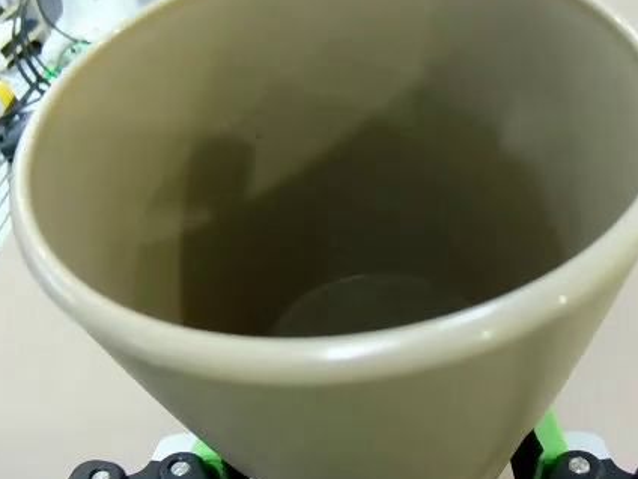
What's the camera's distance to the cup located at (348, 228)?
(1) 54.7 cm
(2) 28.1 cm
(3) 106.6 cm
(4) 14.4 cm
(4)
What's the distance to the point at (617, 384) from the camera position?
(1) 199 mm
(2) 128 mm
(1)
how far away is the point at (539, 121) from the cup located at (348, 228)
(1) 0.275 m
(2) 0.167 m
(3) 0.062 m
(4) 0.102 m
(3)
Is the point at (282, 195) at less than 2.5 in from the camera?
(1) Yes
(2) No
(2)
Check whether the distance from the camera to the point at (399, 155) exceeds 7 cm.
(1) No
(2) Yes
(2)
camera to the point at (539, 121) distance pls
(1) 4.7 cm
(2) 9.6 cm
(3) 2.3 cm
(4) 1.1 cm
(2)
